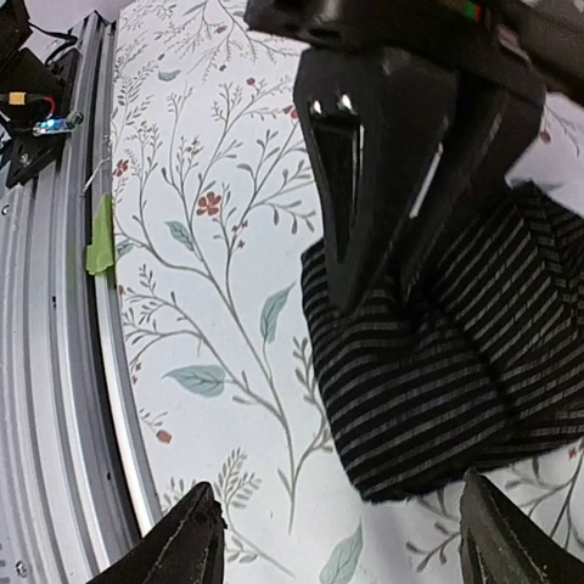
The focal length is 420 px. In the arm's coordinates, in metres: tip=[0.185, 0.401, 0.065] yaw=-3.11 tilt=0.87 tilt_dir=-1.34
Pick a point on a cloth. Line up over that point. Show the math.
Cloth: at (543, 307)
Going straight down, the gripper lands at: (364, 490)
Error right in the image ≈ 0.065 m
Error up in the image ≈ 0.055 m
Image right, in the arm's axes = (cos(yaw), sin(yaw)) = (cos(-3.11), sin(-3.11)) = (-1.000, -0.032)
Image up, in the arm's axes = (-sin(yaw), cos(yaw)) = (0.032, -1.000)
Move = error right × image right + error up × image up = 0.065 × (-1.000, -0.032) + 0.055 × (0.032, -1.000) = (-0.063, -0.057) m
New position = tip + move = (0.185, 0.401) + (-0.063, -0.057) = (0.122, 0.344) m
Distance to move = √((-0.063)² + (-0.057)²) = 0.085 m
Already lined up (within 0.02 m)? 0.085 ≥ 0.02, so no
